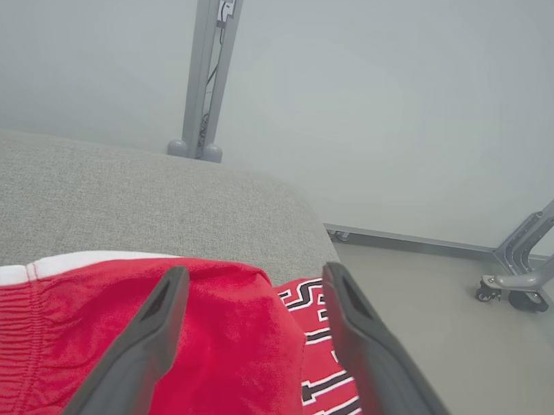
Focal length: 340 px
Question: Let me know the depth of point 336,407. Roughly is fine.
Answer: 18 cm

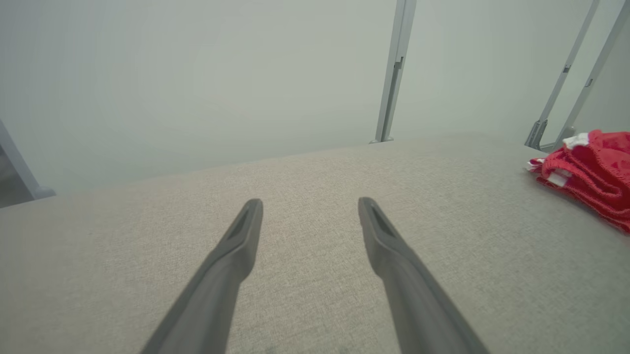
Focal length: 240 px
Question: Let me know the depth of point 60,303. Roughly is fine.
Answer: 17 cm

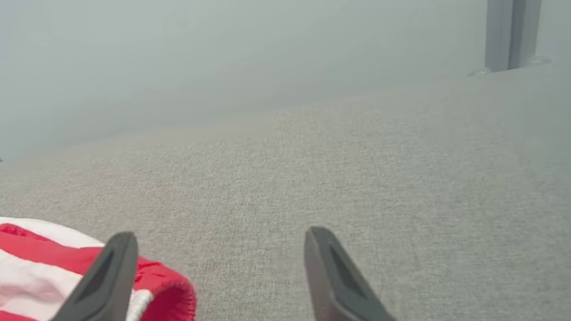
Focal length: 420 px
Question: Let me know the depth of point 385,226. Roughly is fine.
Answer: 22 cm

